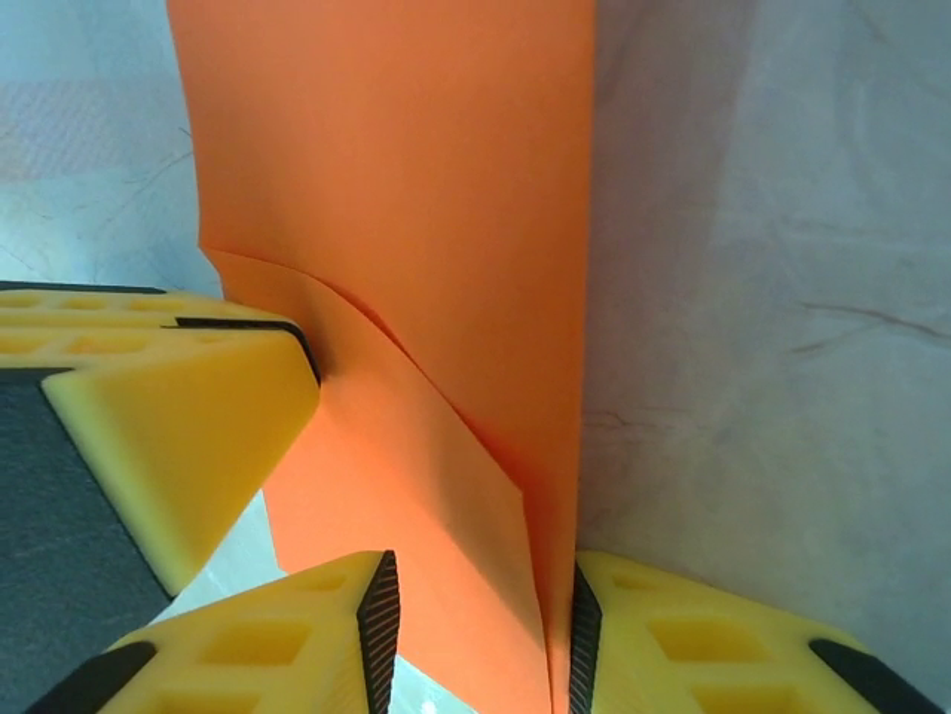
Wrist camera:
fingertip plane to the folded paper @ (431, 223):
0.012m
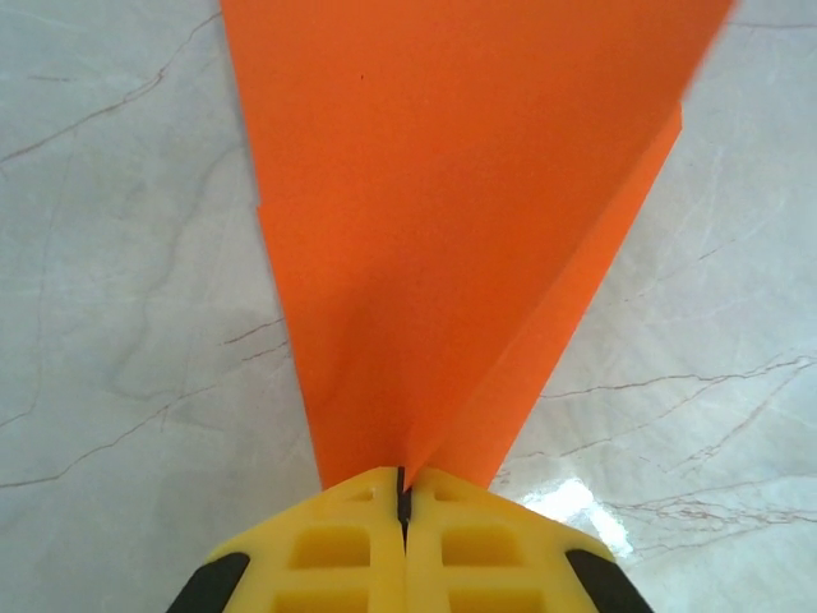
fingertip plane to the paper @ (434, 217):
0.030m
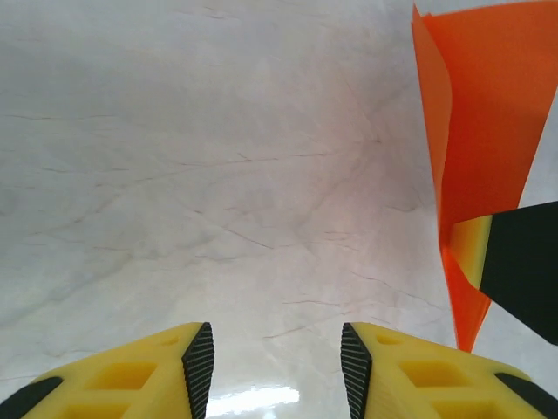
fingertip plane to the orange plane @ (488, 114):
0.110m
